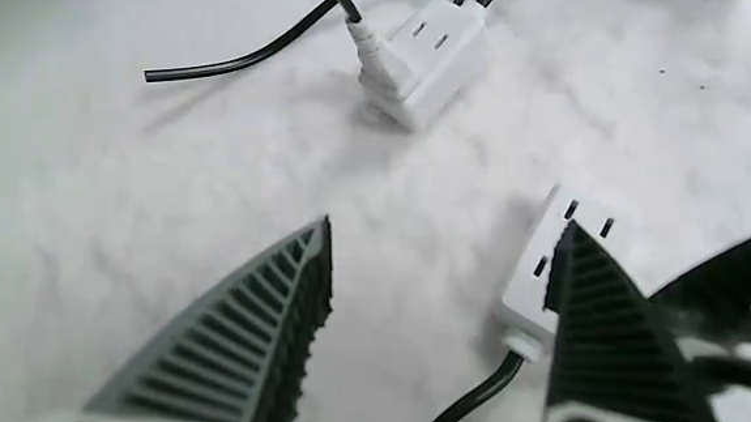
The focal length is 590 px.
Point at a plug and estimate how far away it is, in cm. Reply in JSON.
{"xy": [436, 50], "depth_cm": 22.1}
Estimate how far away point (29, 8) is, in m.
0.315
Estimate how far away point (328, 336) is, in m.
0.202
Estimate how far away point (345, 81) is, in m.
0.253
